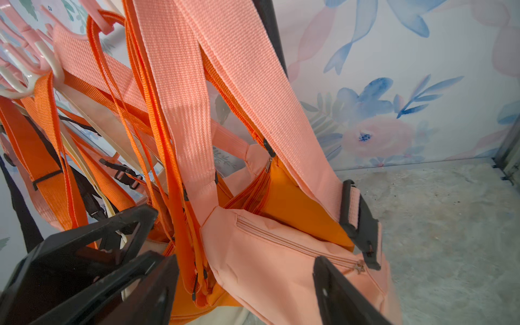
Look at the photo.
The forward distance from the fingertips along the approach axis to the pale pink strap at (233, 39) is 63 millimeters.
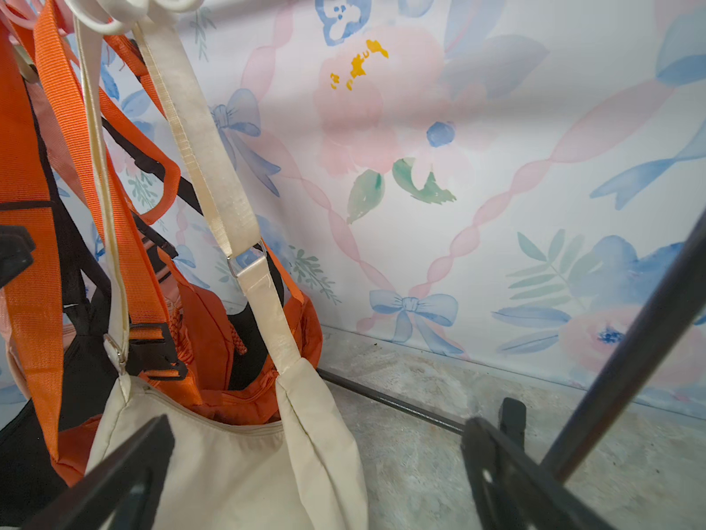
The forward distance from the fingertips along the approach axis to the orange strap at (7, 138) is 181 millimeters.
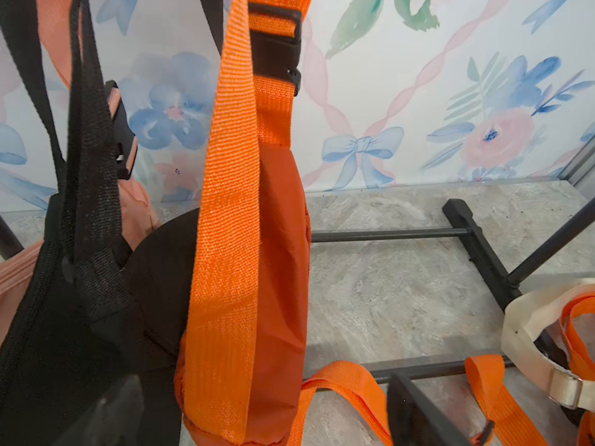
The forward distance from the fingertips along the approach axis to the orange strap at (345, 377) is 152 millimeters.
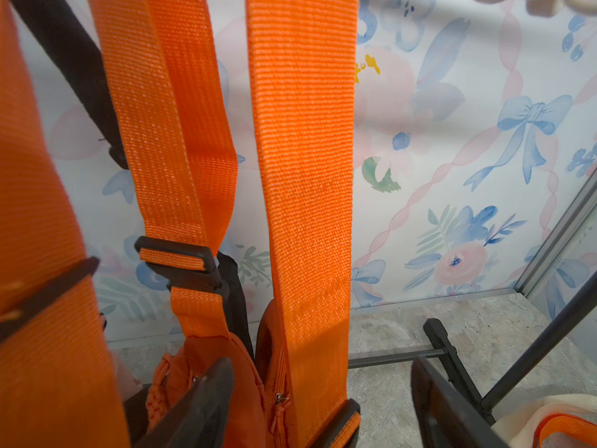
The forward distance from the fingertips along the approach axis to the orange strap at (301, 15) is 28 millimeters.
